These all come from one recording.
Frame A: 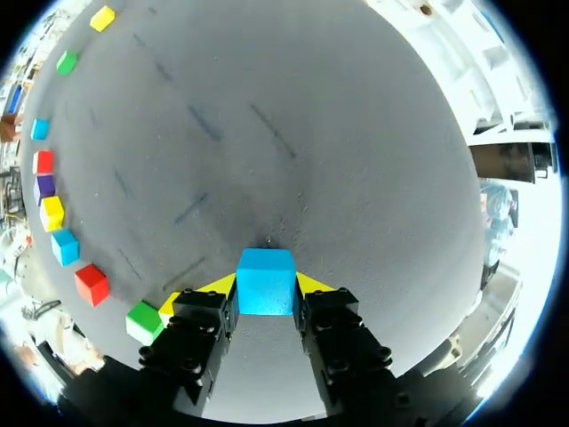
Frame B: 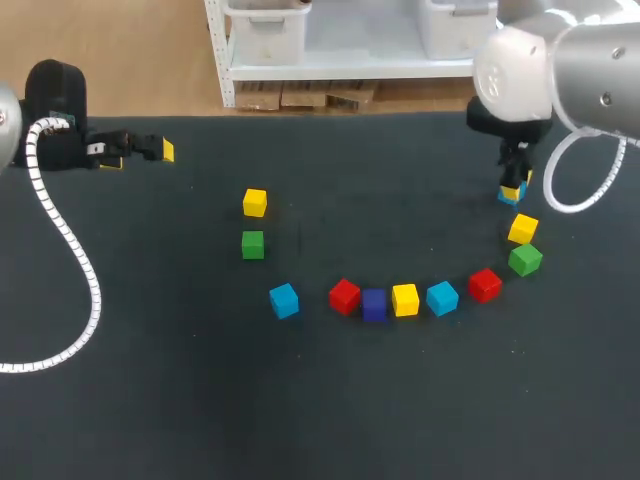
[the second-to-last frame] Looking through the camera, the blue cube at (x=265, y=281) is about 8.9 centimeters away.
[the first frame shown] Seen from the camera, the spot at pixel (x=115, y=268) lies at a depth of 12.9 centimeters.
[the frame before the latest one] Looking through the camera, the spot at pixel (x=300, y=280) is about 9.1 centimeters away.
